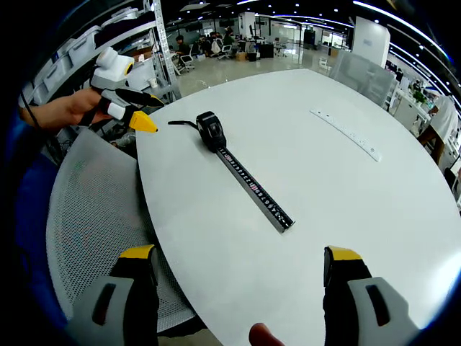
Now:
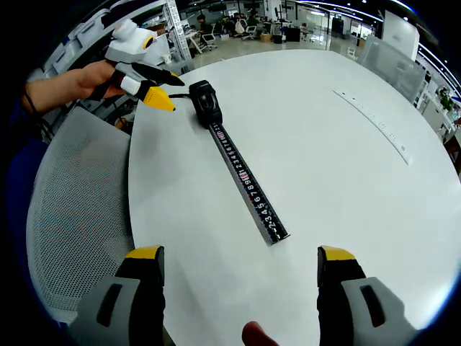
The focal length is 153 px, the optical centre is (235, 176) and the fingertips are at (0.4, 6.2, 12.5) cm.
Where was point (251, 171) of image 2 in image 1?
[258, 183]
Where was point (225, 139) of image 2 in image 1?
[233, 160]
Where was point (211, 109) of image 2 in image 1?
[218, 137]
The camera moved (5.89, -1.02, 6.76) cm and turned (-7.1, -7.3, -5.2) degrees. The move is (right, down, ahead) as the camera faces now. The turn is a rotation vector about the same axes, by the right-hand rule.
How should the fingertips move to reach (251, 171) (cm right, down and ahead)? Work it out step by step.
In image 1: (258, 183)
Lens distortion: small
Without the rotation = (258, 183) rotated by (7.1, 7.3, 5.2) degrees = (279, 167)
Parallax in x = 279 − 251 = 28 px
Pixels from centre = 279 − 235 = 44 px
Depth = (focal length × move right − pixels from centre × move ahead) ÷ parallax = (153 × 5.89 − 44 × 6.76) ÷ 28 = (901.17 − 297.44) ÷ 28 = 603.73 ÷ 28 = 21.6 cm
Right of the camera ≈ 2.1 cm
Down from the camera ≈ -0.7 cm
From the fingertips = (right, down, depth) − fingertips = (2.1, -0.7, 21.6) − (0.4, 6.2, 12.5) = (1.7, -6.9, 9.1) cm
Between the fingers? no
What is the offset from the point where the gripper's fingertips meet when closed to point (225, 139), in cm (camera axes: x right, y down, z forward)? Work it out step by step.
In image 1: (233, 160)
Lens distortion: small
Without the rotation = (233, 160) rotated by (7.1, 7.3, 5.2) degrees = (255, 141)
Parallax in x = 255 − 225 = 30 px
Pixels from centre = 255 − 235 = 20 px
Depth = (focal length × move right − pixels from centre × move ahead) ÷ parallax = (153 × 5.89 − 20 × 6.76) ÷ 30 = (901.17 − 135.2) ÷ 30 = 765.97 ÷ 30 = 25.5 cm
Right of the camera ≈ -1.7 cm
Down from the camera ≈ -6.4 cm
From the fingertips = (right, down, depth) − fingertips = (-1.7, -6.4, 25.5) − (0.4, 6.2, 12.5) = (-2.1, -12.6, 13.0) cm
Between the fingers? no
